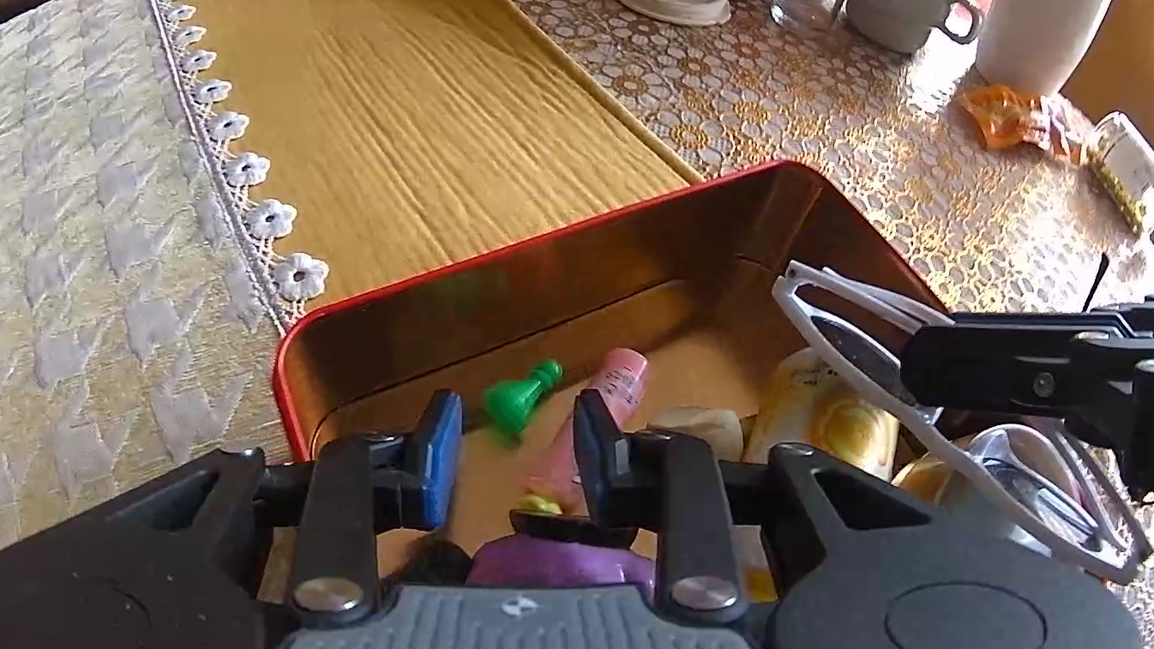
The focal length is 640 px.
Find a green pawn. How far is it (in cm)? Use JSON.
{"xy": [519, 396], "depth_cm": 19.5}
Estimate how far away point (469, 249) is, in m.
0.247
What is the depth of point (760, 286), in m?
0.232
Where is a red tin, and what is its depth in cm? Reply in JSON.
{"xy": [387, 293], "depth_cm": 15.4}
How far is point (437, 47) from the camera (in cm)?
33.6
